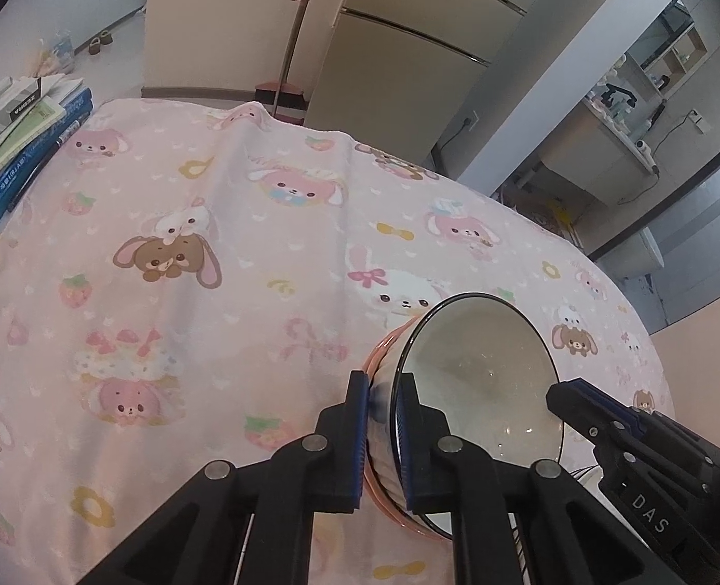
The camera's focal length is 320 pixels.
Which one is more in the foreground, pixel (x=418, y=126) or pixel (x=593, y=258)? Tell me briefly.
Pretty sure it's pixel (x=418, y=126).

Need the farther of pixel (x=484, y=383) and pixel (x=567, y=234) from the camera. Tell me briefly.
Pixel (x=567, y=234) lies farther out.

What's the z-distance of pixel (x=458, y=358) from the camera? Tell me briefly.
It's roughly 16.2 centimeters from the lens.

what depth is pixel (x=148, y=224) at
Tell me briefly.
It's 19.9 centimeters away.

